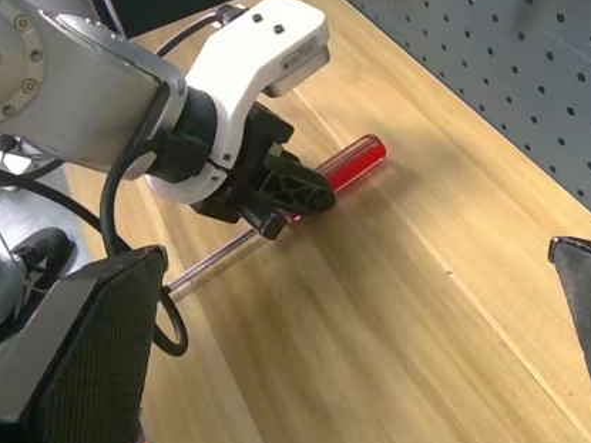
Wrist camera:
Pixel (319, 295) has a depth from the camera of 0.349 m.
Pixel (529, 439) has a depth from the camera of 0.274 m.
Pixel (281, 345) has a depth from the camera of 0.332 m.
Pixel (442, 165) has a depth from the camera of 0.396 m.
